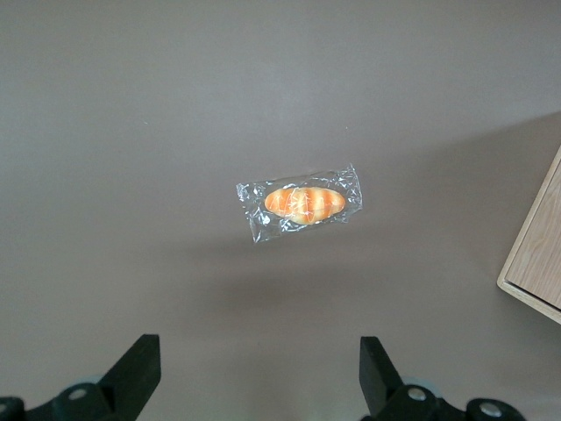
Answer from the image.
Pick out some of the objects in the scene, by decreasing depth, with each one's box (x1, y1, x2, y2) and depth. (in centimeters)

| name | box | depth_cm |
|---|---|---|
| plastic wrapped bread | [237, 164, 362, 243] | 57.0 |
| light wooden box | [497, 148, 561, 324] | 54.3 |

